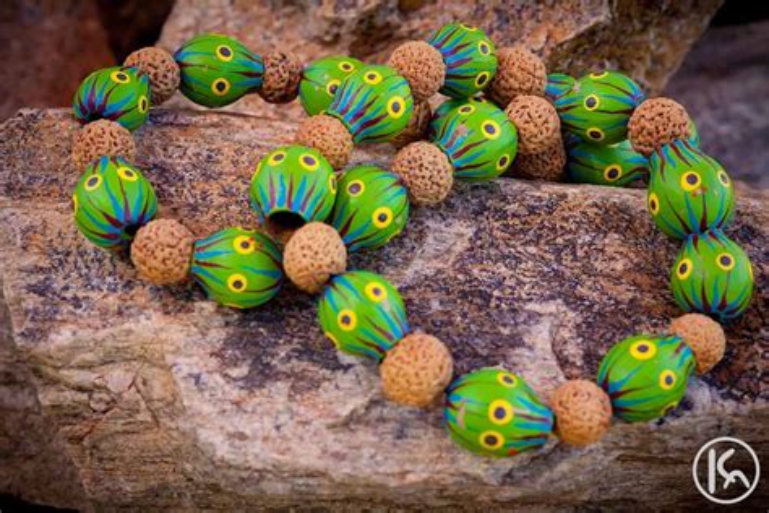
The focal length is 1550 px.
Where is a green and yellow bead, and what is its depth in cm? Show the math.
Position in the image: (495, 414)
Edge pixels: (446, 400), (552, 429)
Span in pixels = √((552 − 446)² + (429 − 400)²) = 110 px
Real span ≈ 2.4 cm
Distance = focal length × real span ÷ span in pixels = 1550 × 2.4 ÷ 110 = 33.8 cm
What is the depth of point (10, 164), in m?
0.398
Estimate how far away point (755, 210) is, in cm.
40.0
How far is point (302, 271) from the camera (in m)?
0.350
